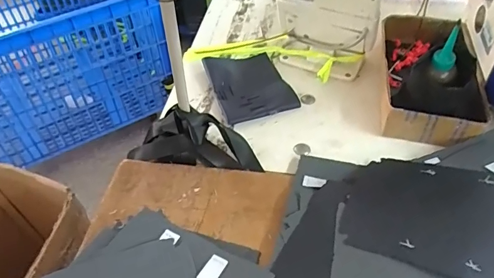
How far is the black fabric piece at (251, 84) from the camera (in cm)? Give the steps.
Endpoints: (220, 106), (292, 87)
Physical size ≈ 13.2 cm
Size in pixels = √((292 - 220)² + (106 - 87)²) = 74 px
Focal length ≈ 410 px
Depth = focal length × physical size / size in pixels = 410 × 13.2 / 74 = 73.1 cm
